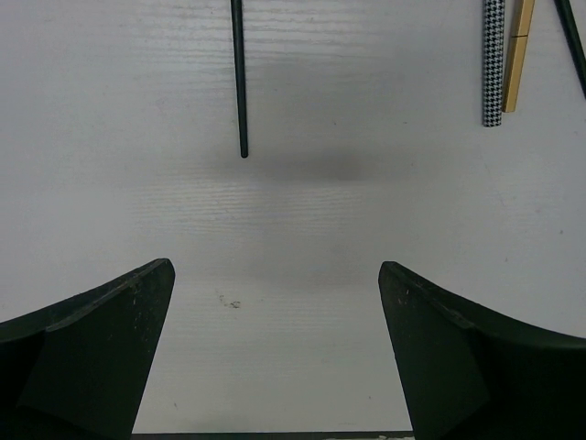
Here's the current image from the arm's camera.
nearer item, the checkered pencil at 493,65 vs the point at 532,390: point at 532,390
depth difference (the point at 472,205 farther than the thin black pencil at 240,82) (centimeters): 3.2
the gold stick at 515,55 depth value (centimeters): 19.3
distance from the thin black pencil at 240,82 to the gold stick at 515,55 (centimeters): 15.2
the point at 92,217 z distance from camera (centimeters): 23.4
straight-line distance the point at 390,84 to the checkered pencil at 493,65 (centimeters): 5.7
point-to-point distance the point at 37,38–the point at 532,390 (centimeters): 25.8
